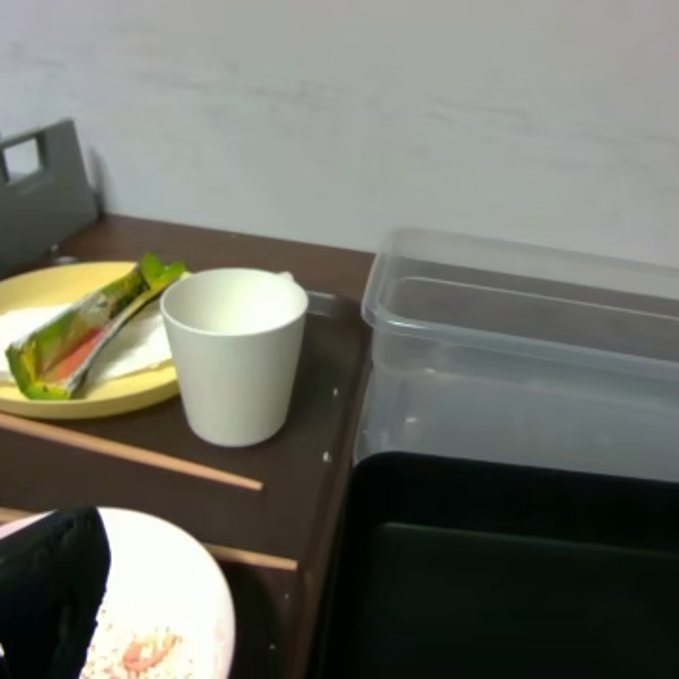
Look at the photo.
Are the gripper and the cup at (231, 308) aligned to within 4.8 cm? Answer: Nope
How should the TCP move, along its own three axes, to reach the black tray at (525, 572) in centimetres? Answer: Right 6.1 cm, down 15.9 cm, forward 15.4 cm
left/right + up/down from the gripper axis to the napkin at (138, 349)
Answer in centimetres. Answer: Left 17.8 cm, down 10.7 cm
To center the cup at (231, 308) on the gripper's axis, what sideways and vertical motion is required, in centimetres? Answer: Left 10.1 cm, down 6.3 cm
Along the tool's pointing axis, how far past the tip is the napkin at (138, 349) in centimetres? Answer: 29.7 cm
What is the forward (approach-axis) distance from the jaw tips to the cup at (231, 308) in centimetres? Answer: 26.2 cm
